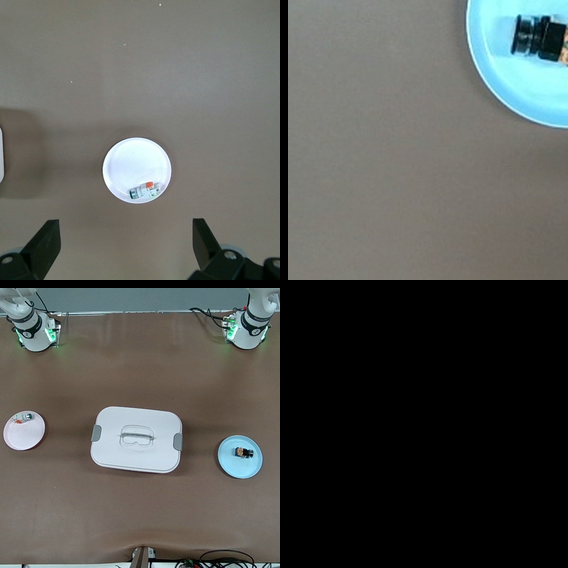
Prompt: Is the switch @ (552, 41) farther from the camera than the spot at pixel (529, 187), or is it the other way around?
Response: spot at pixel (529, 187)

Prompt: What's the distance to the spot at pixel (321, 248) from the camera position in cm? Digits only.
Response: 56.8

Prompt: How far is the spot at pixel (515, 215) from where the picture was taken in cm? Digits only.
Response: 53.4

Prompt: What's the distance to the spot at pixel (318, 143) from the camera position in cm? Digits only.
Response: 53.9

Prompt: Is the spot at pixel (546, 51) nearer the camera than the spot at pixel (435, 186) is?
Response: yep

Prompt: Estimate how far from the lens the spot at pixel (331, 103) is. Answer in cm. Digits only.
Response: 52.7

